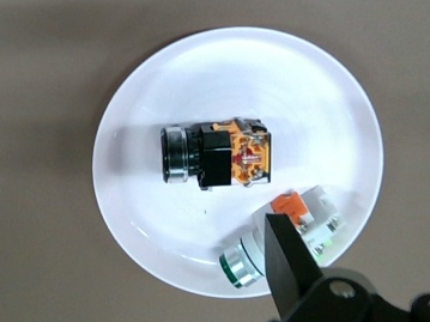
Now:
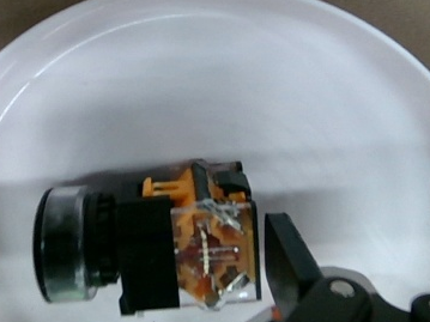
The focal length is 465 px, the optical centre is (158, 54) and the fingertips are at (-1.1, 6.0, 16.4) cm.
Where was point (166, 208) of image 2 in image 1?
[228, 135]
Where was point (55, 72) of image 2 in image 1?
[167, 69]
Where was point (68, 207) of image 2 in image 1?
[179, 135]
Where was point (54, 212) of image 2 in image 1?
[173, 137]
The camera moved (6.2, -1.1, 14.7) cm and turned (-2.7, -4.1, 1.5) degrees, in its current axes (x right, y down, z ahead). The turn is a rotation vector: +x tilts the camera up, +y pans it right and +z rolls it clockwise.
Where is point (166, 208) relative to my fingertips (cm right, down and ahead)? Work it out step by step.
Same point in image 1: (228, 135)
Lens distortion: small
Without the rotation = (228, 135) rotated by (2.7, 4.1, -1.5) degrees = (264, 111)
Parallax in x = 264 - 166 = 98 px
Pixels from centre = 264 - 158 = 106 px
Depth = (focal length · move right - pixels from centre · move ahead) / parallax = (465 · 6.2 - 106 · 14.7) / 98 = (2883 - 1558.2) / 98 = 1324.8 / 98 = 13.5 cm
Right of the camera = (x - centre x) · depth / focal length = (166 - 158) · 13.5 / 465 = 0.2 cm
Down from the camera = (y - centre y) · depth / focal length = (208 - 54) · 13.5 / 465 = 4.5 cm
From the fingertips = (right, down, depth) - fingertips = (0.2, 4.5, 13.5) - (-1.1, 6.0, 16.4) = (1.3, -1.5, -2.9) cm
Between the fingers? maybe
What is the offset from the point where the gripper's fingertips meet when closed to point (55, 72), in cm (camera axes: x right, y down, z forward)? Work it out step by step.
Same point in image 1: (167, 69)
Lens distortion: small
Without the rotation = (167, 69) rotated by (2.7, 4.1, -1.5) degrees = (200, 46)
Parallax in x = 200 - 55 = 145 px
Pixels from centre = 200 - 158 = 42 px
Depth = (focal length · move right - pixels from centre · move ahead) / parallax = (465 · 6.2 - 42 · 14.7) / 145 = (2883 - 617.4) / 145 = 2265.6 / 145 = 15.6 cm
Right of the camera = (x - centre x) · depth / focal length = (55 - 158) · 15.6 / 465 = -3.5 cm
Down from the camera = (y - centre y) · depth / focal length = (72 - 54) · 15.6 / 465 = 0.6 cm
From the fingertips = (right, down, depth) - fingertips = (-3.5, 0.6, 15.6) - (-1.1, 6.0, 16.4) = (-2.4, -5.4, -0.8) cm
Between the fingers? no
